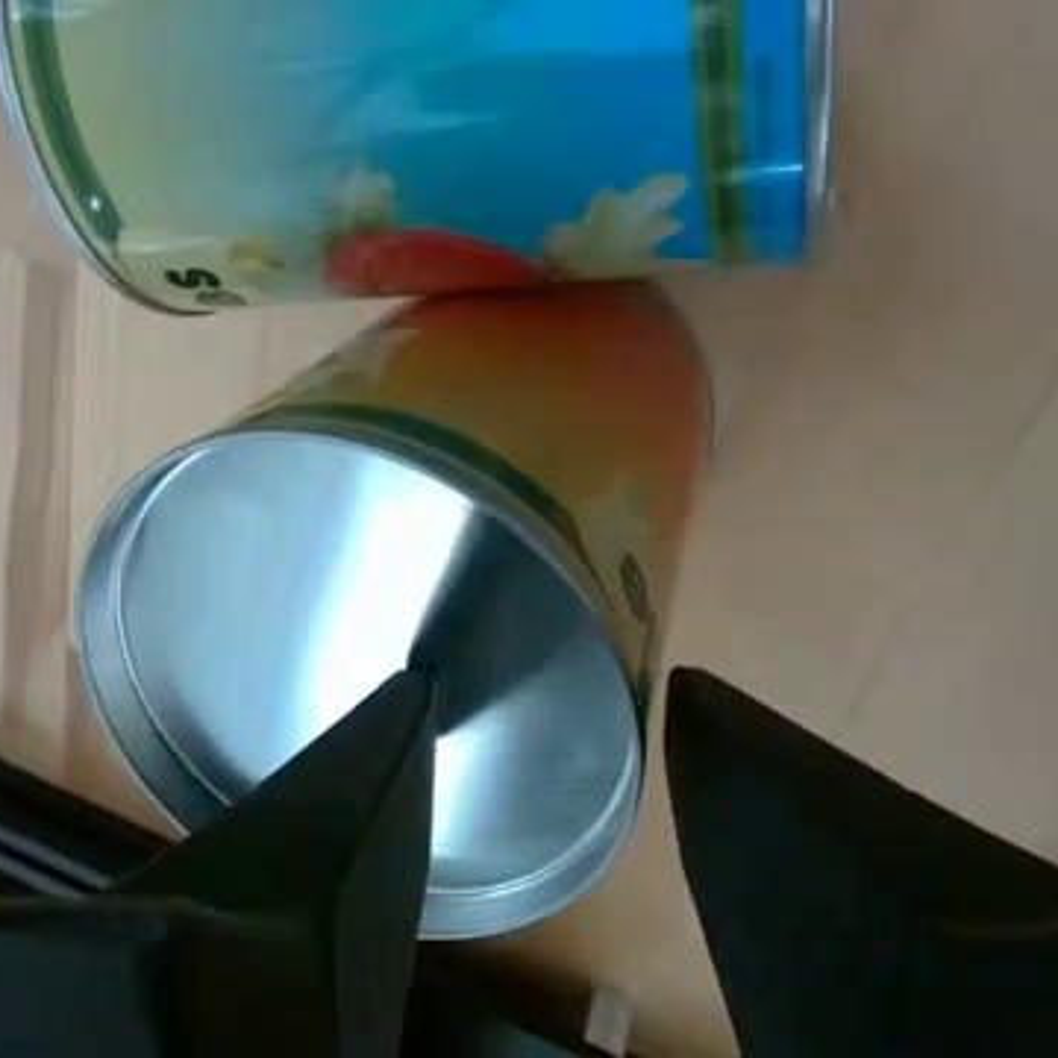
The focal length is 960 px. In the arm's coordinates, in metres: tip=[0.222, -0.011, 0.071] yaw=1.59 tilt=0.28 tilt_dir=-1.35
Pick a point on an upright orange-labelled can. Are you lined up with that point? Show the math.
Upright orange-labelled can: at (289, 589)
Going straight down, the gripper lands at: (546, 704)
Gap right in the picture ≈ -0.027 m
Gap up in the picture ≈ 0.016 m
Picture right, in the arm's axes = (cos(yaw), sin(yaw)) = (cos(1.59), sin(1.59)) = (-0.019, 1.000)
Picture up, in the arm's axes = (-sin(yaw), cos(yaw)) = (-1.000, -0.019)
Move = gap right × picture right + gap up × picture up = -0.027 × (-0.019, 1.000) + 0.016 × (-1.000, -0.019) = (-0.015, -0.027) m
Target = tip + move = (0.222, -0.011) + (-0.015, -0.027) = (0.207, -0.038) m
Distance to move = √((-0.015)² + (-0.027)²) = 0.031 m
Lined up (within 0.02 m)? 0.031 ≥ 0.02, so no
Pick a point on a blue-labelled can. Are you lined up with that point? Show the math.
Blue-labelled can: at (424, 148)
Going straight down, the gripper lands at: (546, 704)
Gap right in the picture ≈ -0.019 m
Gap up in the picture ≈ 0.058 m
Picture right, in the arm's axes = (cos(yaw), sin(yaw)) = (cos(1.59), sin(1.59)) = (-0.019, 1.000)
Picture up, in the arm's axes = (-sin(yaw), cos(yaw)) = (-1.000, -0.019)
Move = gap right × picture right + gap up × picture up = -0.019 × (-0.019, 1.000) + 0.058 × (-1.000, -0.019) = (-0.058, -0.020) m
Target = tip + move = (0.222, -0.011) + (-0.058, -0.020) = (0.164, -0.031) m
Distance to move = √((-0.058)² + (-0.020)²) = 0.061 m
Lined up (within 0.02 m)? 0.061 ≥ 0.02, so no
